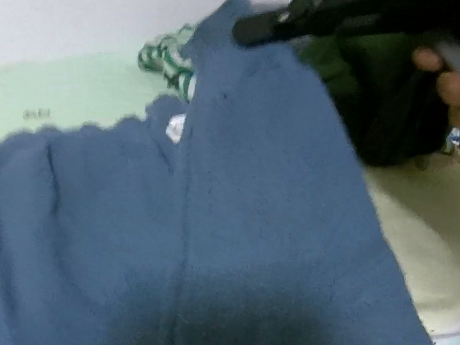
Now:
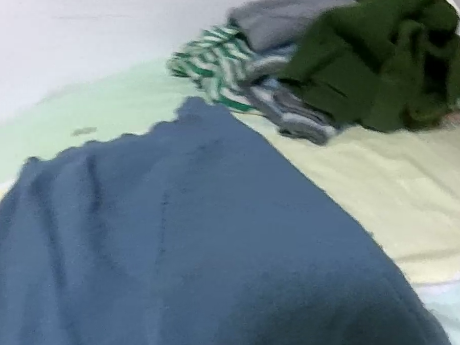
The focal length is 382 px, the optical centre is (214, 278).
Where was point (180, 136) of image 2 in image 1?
[153, 137]
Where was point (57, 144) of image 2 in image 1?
[5, 125]
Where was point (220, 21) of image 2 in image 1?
[199, 18]
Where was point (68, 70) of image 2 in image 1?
[27, 44]
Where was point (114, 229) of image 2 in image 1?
[78, 240]
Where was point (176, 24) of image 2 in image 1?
[153, 14]
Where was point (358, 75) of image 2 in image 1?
[355, 101]
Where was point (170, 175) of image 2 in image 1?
[147, 180]
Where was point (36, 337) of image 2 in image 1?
out of view
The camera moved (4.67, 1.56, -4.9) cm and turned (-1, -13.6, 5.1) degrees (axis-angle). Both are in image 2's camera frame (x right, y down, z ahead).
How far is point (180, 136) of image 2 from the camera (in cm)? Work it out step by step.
Same point in image 1: (153, 137)
Lens distortion: too large to triangulate
Depth ≈ 35.6 cm
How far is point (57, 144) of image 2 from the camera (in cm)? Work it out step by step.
Same point in image 1: (5, 125)
Lens distortion: too large to triangulate
Depth ≈ 42.7 cm
